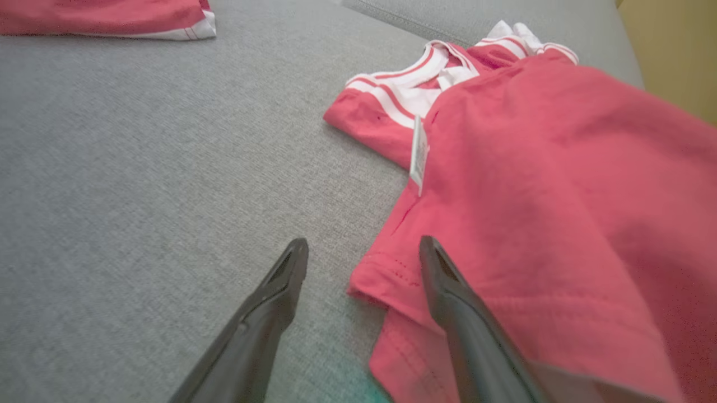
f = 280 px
(1) From where the camera is, is the point at <573, 24> the more distant one compared to the point at <81, 181>? Return a boolean.
Solution: true
(2) The small white label @ <418, 150> to the point at <573, 24>, how far, in cm?
Solution: 57.1
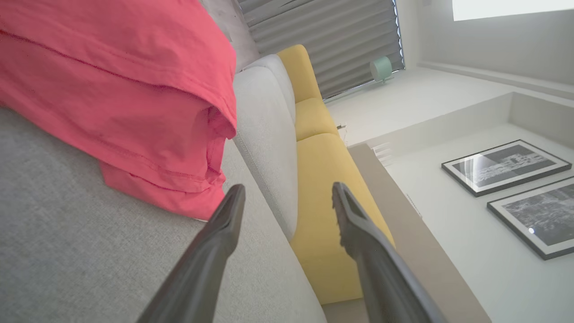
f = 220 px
(3) The red garment @ <117, 94> to the point at <291, 43>, how far, in cm?
Solution: 373.4
